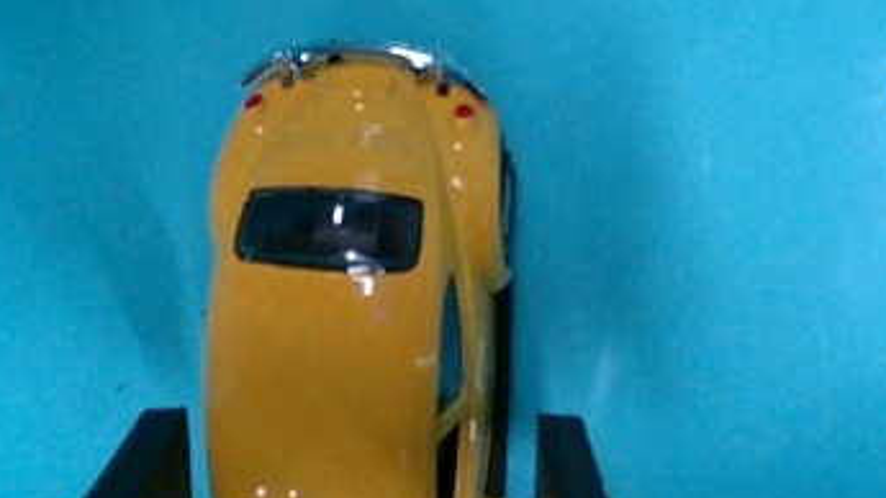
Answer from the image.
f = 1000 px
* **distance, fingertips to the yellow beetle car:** 2 in
